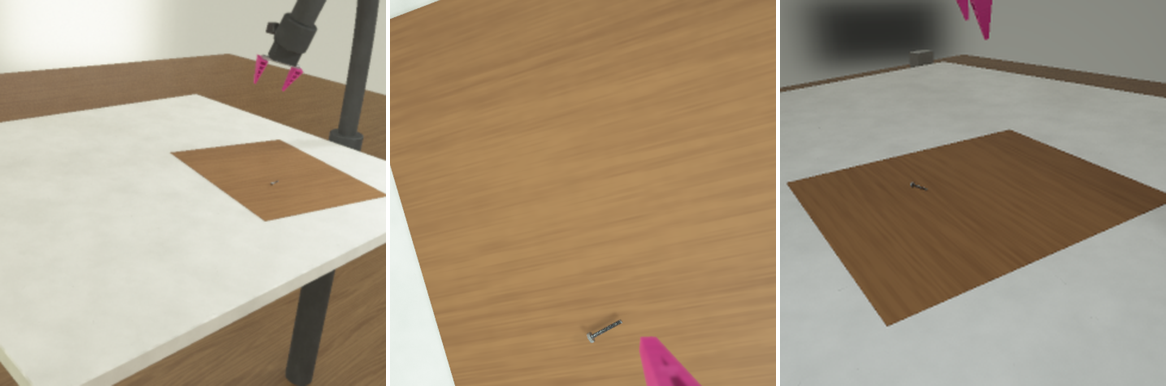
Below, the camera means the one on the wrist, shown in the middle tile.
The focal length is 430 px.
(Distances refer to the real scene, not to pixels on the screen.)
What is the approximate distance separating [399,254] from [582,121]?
170mm

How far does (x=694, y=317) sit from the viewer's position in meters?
0.292

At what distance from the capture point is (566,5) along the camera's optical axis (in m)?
0.276

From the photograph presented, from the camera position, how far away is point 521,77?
0.286m

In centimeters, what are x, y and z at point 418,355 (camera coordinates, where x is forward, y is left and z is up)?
(32.9, 12.8, -12.6)

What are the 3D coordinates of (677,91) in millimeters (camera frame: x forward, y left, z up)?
(274, -58, 63)

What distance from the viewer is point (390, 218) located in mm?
316

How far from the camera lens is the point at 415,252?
0.317 meters

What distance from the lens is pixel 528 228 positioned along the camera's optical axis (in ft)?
0.984

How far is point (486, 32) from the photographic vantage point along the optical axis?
0.285 meters

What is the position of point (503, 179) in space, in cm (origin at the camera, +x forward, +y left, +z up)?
(29.8, 5.5, 0.9)

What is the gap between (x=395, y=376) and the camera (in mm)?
335

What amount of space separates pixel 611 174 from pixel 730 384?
160 millimetres

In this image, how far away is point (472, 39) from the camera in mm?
287

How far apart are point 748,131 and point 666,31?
79 mm

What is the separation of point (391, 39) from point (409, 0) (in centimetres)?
3.0
